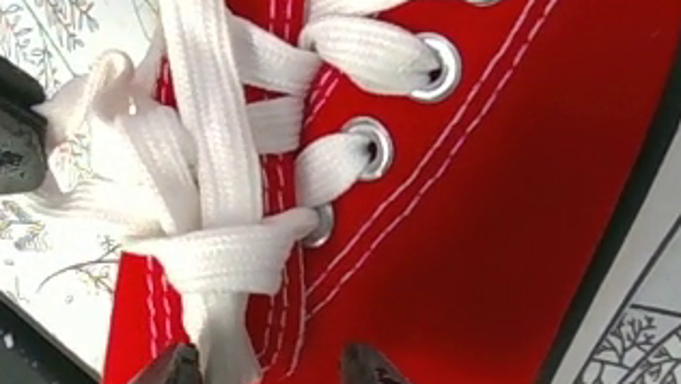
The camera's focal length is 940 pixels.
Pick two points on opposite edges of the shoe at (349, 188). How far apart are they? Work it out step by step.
Physical size ≈ 9.1 cm
Opposite edges: (53, 101), (601, 262)
Size in pixels = √((601 - 53)² + (262 - 101)²) = 571 px
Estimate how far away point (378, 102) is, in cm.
13.9
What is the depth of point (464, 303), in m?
0.144
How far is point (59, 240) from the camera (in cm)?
27.2
